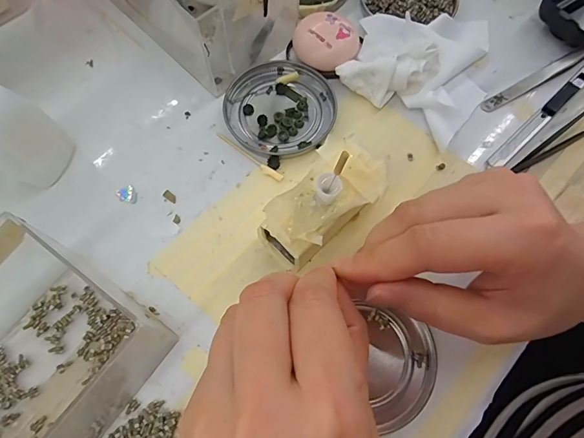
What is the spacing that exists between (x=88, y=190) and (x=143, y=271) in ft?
0.230

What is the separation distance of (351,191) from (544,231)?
4.09 inches

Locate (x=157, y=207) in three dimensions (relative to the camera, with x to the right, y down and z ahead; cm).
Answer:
(-9.0, -0.8, 25.7)

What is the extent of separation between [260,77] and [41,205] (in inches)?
6.95

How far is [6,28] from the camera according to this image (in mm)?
310

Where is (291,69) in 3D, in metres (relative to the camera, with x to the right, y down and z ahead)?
(0.000, -0.114, 0.293)

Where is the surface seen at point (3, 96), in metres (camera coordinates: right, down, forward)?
(-0.162, -0.069, 0.216)

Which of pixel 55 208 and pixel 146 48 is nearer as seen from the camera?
pixel 55 208

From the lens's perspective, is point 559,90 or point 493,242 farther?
point 559,90

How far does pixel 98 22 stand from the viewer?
1.038 ft

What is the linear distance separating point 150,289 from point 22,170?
0.110m

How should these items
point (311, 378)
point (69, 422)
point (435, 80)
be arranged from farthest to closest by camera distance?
point (435, 80), point (69, 422), point (311, 378)

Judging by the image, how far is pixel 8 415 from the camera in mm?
209

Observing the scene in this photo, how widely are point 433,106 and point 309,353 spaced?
22.0cm

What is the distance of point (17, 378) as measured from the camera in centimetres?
21.5

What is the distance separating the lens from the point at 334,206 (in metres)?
0.223

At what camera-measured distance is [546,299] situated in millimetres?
157

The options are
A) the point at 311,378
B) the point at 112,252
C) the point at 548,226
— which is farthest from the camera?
the point at 112,252

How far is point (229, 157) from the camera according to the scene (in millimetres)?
271

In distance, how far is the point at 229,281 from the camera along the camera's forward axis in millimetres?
241

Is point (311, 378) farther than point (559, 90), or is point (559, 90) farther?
point (559, 90)

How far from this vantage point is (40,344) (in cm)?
22.1

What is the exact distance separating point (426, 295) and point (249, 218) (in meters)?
0.128
